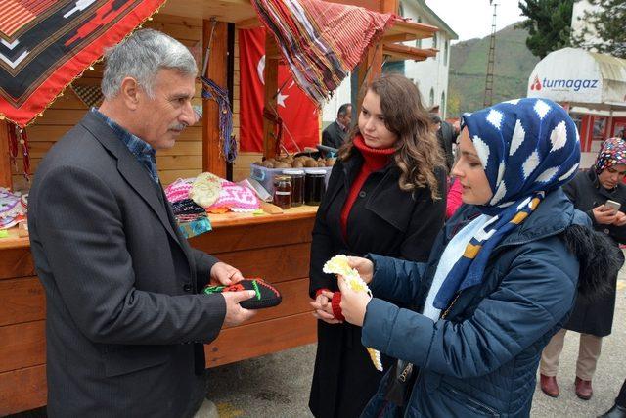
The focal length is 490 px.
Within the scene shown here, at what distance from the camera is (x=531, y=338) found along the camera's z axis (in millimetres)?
1376

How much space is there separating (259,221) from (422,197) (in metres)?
1.08

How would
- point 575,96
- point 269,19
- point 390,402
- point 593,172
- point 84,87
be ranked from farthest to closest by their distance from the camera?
point 575,96 > point 84,87 > point 593,172 > point 269,19 > point 390,402

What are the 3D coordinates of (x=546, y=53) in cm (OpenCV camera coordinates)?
(902, -602, 1906)

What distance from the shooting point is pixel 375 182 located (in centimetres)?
240

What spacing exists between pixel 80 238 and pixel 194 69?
0.67 m

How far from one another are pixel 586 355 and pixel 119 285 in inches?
143

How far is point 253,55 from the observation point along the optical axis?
5.29 m

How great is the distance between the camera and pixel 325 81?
10.3ft

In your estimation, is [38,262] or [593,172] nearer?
[38,262]

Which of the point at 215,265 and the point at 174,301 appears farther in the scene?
the point at 215,265

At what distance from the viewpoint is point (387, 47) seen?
515 cm

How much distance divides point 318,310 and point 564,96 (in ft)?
39.0

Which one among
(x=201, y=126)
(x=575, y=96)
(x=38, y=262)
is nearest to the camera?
(x=38, y=262)

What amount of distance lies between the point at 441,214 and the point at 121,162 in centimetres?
149

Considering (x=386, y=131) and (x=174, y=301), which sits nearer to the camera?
(x=174, y=301)

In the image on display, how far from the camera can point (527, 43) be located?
768 inches

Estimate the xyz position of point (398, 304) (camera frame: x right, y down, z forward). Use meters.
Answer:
(0.40, 0.45, 2.30)

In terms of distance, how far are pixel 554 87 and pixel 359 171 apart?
11628 mm

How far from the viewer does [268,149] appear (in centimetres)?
460

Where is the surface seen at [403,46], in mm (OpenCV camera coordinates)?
(1028, -1845, 5602)

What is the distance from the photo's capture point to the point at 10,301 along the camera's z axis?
2.50 meters

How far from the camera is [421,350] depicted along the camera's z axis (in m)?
1.42
